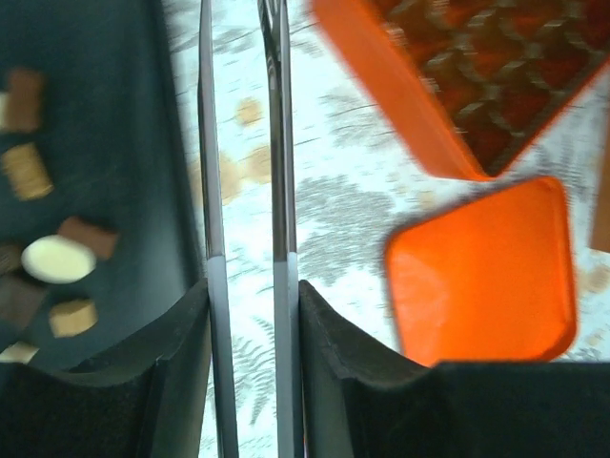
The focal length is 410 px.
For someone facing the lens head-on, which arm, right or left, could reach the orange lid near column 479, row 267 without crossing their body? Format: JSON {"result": "left"}
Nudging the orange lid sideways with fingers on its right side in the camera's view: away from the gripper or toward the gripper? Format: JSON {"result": "toward the gripper"}
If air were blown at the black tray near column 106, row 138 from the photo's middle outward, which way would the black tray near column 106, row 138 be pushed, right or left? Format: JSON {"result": "left"}
